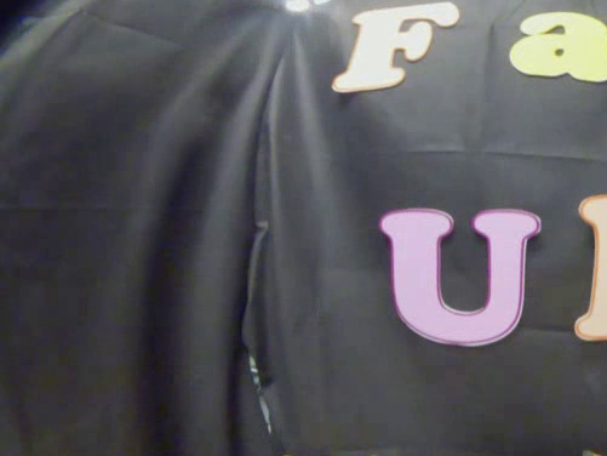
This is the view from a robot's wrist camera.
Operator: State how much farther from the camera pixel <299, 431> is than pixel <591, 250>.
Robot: 23.8 centimeters
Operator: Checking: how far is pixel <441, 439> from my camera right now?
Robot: 66.8 centimeters
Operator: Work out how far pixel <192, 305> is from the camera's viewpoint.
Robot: 83.0 centimeters
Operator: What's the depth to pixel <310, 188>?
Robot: 86.1 centimeters
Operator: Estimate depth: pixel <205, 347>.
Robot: 82.1 centimeters
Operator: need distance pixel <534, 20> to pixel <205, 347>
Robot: 108.5 centimeters
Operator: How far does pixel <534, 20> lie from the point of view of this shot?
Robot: 69.8 centimeters
